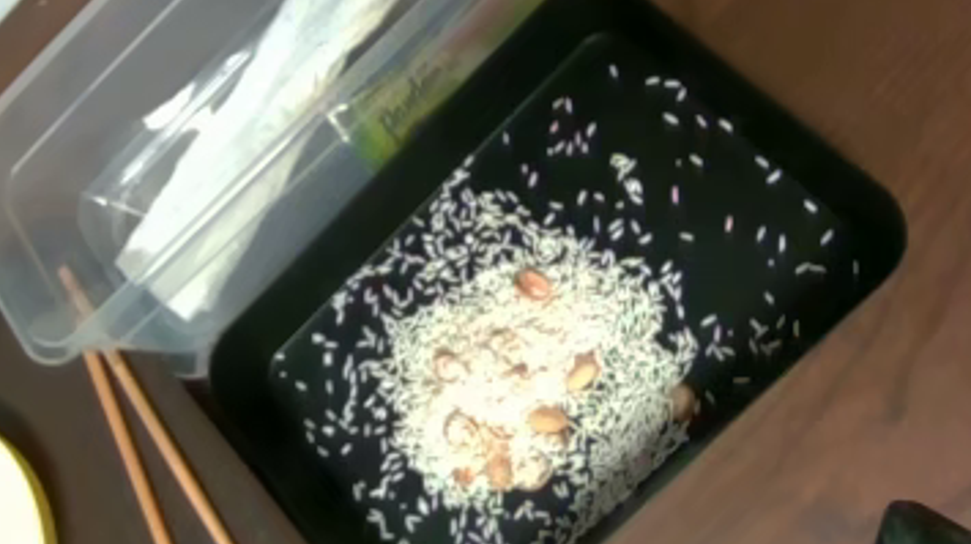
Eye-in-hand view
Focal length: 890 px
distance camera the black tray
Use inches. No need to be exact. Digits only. 15
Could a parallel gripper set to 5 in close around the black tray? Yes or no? no
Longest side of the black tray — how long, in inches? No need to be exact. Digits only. 11
